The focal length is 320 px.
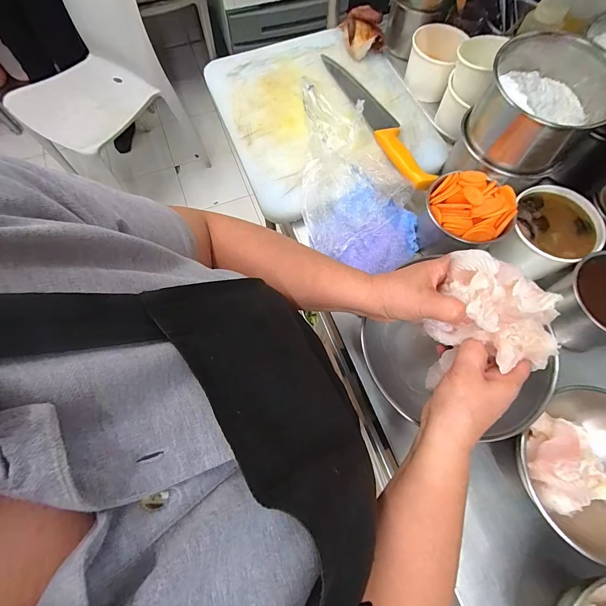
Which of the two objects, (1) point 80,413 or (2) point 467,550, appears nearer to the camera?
(1) point 80,413

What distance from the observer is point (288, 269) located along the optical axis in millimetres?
338

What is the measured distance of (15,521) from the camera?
0.12 metres

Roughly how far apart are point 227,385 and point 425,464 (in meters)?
0.21

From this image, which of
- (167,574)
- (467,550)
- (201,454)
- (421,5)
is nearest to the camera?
(167,574)

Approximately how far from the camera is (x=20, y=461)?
0.10m

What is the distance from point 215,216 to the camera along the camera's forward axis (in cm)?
35.3

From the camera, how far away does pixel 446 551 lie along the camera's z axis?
25.9 centimetres

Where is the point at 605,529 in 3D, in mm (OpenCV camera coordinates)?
(340, 254, 364)

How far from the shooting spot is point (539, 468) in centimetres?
36.1

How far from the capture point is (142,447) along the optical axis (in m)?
0.15

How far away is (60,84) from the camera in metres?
1.21

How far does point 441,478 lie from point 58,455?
27.9cm

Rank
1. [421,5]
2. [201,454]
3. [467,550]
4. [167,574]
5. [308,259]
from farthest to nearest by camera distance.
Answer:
1. [421,5]
2. [467,550]
3. [308,259]
4. [201,454]
5. [167,574]

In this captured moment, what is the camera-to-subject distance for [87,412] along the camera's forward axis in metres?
0.13

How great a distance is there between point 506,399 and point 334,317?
0.786 ft

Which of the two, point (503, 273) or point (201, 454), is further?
point (503, 273)

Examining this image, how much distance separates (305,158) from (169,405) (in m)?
0.49

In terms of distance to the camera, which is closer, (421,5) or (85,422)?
(85,422)

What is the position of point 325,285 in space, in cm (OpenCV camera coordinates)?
(2.4, -1.9, 34.2)

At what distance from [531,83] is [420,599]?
612mm

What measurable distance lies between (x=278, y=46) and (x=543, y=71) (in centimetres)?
48.7

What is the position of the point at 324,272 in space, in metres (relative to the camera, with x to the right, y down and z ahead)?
(0.022, -0.032, 0.343)
